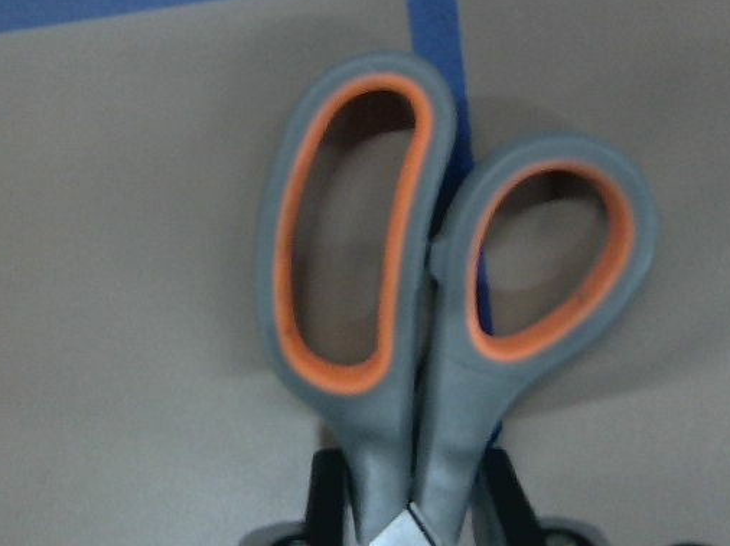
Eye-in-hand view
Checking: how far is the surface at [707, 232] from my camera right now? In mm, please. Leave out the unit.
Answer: 145
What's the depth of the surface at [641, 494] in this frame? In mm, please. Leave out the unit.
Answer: 159
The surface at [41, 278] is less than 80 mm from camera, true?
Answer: No
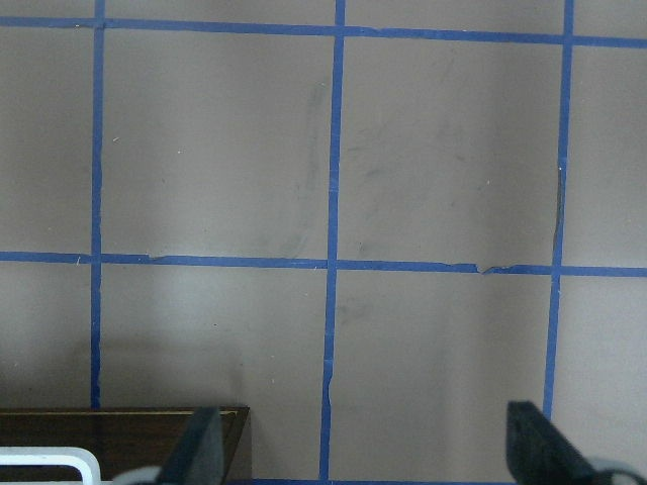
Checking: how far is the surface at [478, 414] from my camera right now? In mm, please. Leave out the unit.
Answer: 507
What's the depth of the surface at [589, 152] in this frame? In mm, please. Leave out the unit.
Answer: 491
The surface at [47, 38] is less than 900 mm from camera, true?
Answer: Yes
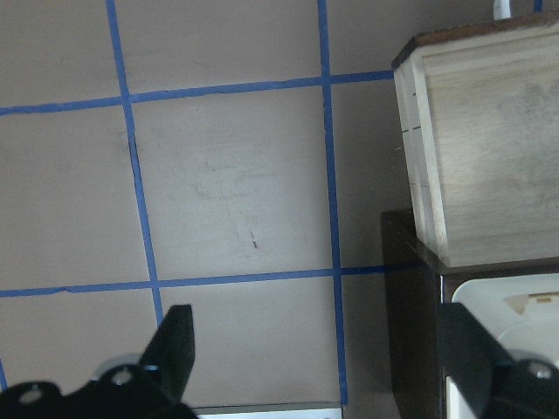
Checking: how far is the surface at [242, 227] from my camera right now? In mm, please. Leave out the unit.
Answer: 519
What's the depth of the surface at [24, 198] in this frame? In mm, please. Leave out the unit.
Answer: 520
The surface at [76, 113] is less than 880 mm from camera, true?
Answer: Yes
